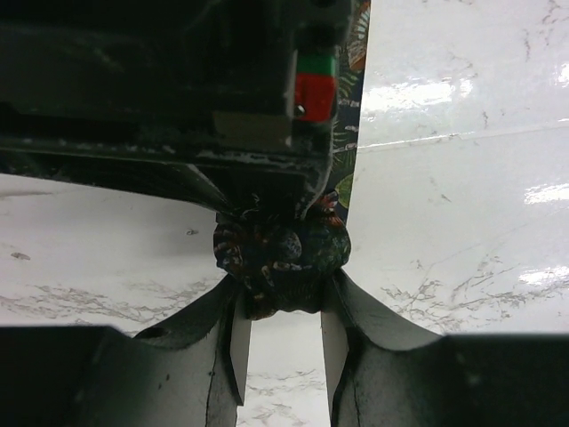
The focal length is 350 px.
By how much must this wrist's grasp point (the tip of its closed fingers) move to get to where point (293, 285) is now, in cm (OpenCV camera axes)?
(0.3, 0.5, -3.2)

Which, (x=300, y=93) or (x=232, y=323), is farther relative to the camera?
(x=232, y=323)

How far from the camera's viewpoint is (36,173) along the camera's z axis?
3.16 inches

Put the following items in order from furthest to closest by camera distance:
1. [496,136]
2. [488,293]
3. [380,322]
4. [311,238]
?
[488,293]
[496,136]
[311,238]
[380,322]

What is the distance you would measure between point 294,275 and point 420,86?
3.16 inches

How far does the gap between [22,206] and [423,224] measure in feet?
0.564

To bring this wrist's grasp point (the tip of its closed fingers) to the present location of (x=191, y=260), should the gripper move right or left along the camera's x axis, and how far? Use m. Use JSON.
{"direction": "left", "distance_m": 0.044}

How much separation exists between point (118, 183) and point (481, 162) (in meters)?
0.134

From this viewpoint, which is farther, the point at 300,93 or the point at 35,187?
the point at 35,187

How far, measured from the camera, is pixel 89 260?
16.0cm

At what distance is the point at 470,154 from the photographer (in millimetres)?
140

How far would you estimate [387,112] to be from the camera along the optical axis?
129 mm

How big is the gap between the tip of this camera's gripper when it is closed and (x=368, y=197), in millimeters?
44

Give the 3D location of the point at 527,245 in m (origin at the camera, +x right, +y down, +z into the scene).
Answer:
(0.116, 0.015, 0.169)

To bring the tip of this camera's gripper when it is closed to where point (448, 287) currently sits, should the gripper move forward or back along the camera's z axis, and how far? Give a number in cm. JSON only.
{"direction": "forward", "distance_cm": 3.3}

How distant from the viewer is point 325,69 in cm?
5.5

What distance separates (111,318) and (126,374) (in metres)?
0.170

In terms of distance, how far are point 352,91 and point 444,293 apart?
0.405ft

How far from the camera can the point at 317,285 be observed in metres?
0.119

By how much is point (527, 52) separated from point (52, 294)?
22.7 centimetres

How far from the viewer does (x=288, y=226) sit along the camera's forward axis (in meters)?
0.111

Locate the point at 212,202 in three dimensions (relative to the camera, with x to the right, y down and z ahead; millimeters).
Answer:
(-22, -4, 100)

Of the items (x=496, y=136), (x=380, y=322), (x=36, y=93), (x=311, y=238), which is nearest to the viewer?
(x=36, y=93)

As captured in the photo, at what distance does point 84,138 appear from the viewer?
2.39 inches

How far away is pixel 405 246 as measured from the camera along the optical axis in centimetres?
16.6

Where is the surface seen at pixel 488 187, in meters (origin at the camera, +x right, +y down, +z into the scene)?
(0.085, -0.012, 0.149)

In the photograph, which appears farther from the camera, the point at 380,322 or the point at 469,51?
the point at 469,51
